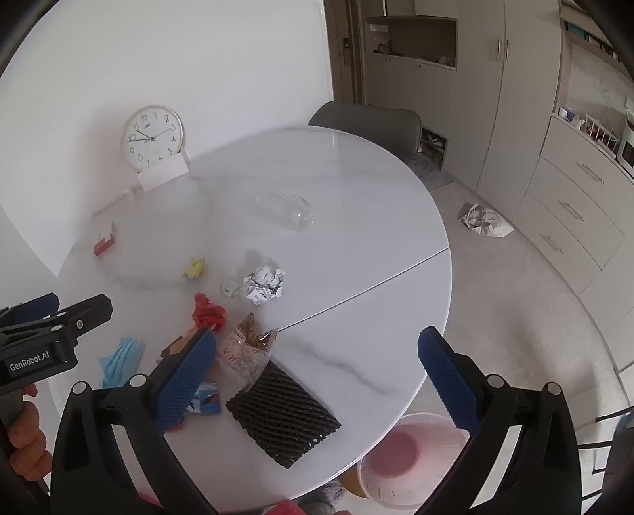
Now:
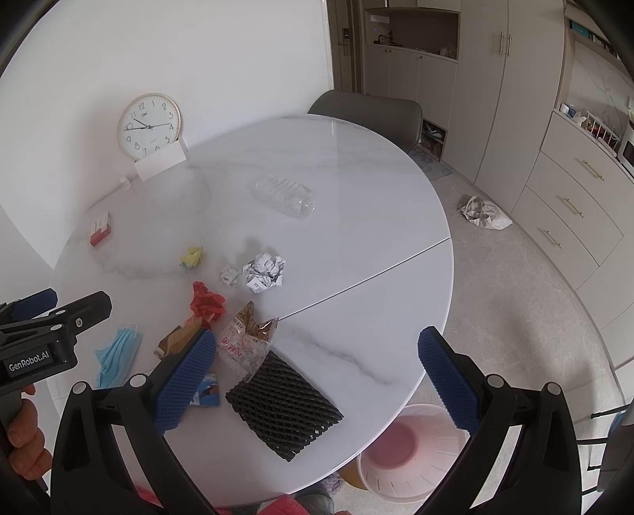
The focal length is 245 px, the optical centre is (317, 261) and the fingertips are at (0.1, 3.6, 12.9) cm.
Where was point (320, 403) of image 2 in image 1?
[318, 412]
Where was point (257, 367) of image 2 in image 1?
[257, 377]
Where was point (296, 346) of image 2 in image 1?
[295, 357]
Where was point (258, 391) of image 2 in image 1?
[258, 400]
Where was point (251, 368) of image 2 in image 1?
[251, 377]
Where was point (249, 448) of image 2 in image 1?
[248, 455]
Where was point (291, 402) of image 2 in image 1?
[289, 410]
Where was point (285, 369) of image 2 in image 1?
[284, 378]
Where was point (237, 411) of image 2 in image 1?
[237, 419]
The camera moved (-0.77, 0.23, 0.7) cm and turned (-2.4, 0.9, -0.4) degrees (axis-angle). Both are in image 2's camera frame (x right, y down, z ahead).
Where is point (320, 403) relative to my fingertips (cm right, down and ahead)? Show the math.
Match in image 1: (318, 412)
Lens distortion: too large to triangulate
Depth by eye ≈ 25.5 cm
Right of the camera ≈ 0.4 cm
Down from the camera ≈ 17.0 cm
Offset = (right, down, depth) - fingertips = (0.4, 17.0, 25.5) - (0.1, 3.6, 12.9) = (0.3, 13.4, 12.6) cm
If I closed now, would that point be between the fingertips? no
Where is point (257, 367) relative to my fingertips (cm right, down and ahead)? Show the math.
Match in image 1: (257, 377)
Lens distortion: too large to triangulate
Depth by eye ≈ 28.2 cm
Right of the camera ≈ -7.5 cm
Down from the camera ≈ 13.5 cm
Offset = (right, down, depth) - fingertips = (-7.5, 13.5, 28.2) - (0.1, 3.6, 12.9) = (-7.6, 9.9, 15.3) cm
If I closed now, would that point be between the fingertips? no
